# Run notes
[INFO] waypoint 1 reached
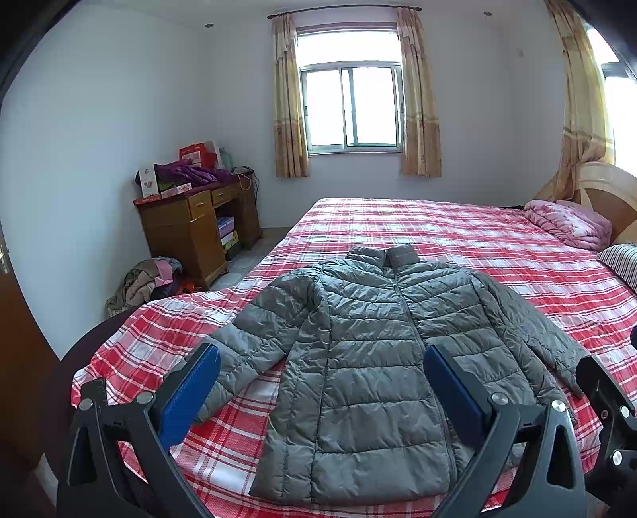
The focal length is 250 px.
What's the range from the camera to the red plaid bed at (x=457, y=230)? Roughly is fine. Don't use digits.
ninety-nine centimetres

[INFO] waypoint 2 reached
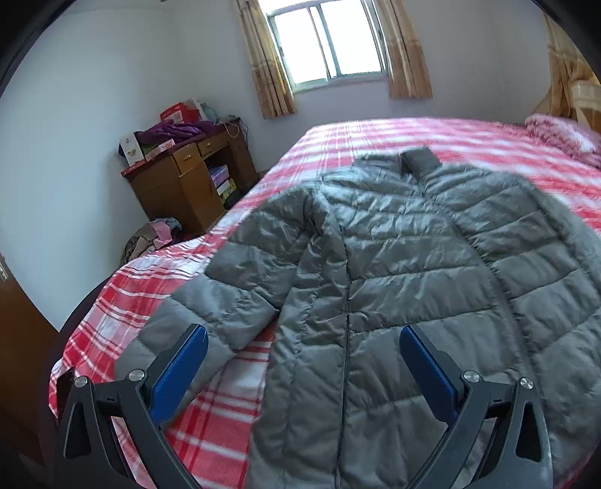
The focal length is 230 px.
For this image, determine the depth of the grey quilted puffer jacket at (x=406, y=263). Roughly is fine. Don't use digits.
twenty-four centimetres

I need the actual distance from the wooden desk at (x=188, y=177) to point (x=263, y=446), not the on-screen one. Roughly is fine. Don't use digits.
one hundred sixty-nine centimetres

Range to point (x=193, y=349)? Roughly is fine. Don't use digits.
ten centimetres

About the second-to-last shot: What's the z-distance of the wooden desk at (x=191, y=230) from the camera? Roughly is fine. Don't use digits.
one hundred fifty-eight centimetres

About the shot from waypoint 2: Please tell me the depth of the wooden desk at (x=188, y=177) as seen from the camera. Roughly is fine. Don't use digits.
one hundred forty-four centimetres

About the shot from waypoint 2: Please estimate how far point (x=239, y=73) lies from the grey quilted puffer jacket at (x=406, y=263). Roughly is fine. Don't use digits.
two hundred fifty-three centimetres

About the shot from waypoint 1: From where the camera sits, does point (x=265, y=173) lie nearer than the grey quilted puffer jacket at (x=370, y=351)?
no

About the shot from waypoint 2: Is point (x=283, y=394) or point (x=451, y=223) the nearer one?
point (x=283, y=394)

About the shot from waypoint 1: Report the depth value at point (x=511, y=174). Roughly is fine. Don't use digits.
one hundred eighty-nine centimetres

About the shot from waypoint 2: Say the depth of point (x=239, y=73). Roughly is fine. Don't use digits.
one hundred seventy-three centimetres

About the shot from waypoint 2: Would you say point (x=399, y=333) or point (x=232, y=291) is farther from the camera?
point (x=232, y=291)

